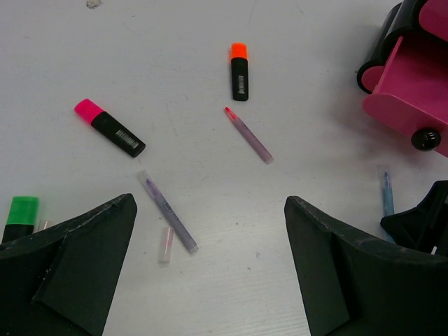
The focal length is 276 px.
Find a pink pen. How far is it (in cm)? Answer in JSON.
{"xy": [248, 135], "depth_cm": 39.2}
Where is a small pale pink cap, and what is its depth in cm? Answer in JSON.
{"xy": [166, 244], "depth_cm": 32.2}
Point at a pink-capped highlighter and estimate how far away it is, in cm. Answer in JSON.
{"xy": [108, 126], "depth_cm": 35.4}
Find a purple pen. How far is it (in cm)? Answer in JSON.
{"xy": [168, 212], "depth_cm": 33.4}
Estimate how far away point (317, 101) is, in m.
0.445
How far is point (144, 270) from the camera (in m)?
0.308
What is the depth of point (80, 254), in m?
0.094
